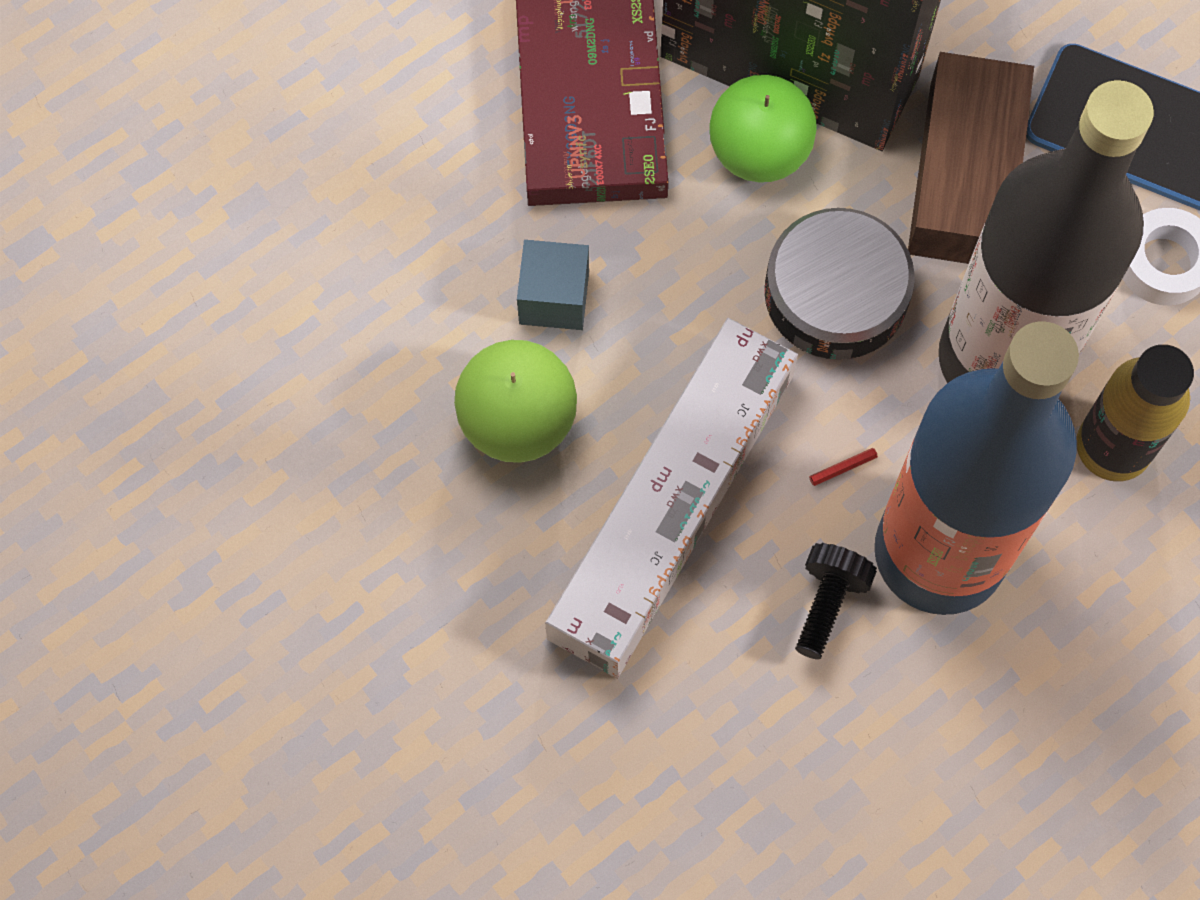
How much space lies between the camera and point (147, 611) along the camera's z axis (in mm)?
1205

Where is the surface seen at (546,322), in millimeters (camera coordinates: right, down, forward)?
(-31, -75, 1255)

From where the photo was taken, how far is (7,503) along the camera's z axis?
1.226 m

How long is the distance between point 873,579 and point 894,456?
0.273ft

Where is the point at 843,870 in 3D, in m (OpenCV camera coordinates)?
(0.132, 0.227, 1.157)

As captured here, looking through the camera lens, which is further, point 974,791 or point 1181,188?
point 1181,188

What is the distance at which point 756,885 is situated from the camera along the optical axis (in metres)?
1.155

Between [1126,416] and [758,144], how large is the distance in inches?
10.46

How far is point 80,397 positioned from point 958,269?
52.2 centimetres

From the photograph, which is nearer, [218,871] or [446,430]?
[218,871]

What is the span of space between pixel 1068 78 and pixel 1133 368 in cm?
24.9

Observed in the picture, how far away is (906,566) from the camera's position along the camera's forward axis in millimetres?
1157

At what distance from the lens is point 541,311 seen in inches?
48.82

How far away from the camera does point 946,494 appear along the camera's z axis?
1032mm

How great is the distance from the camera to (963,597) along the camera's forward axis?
1.170m

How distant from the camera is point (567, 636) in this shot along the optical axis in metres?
1.164
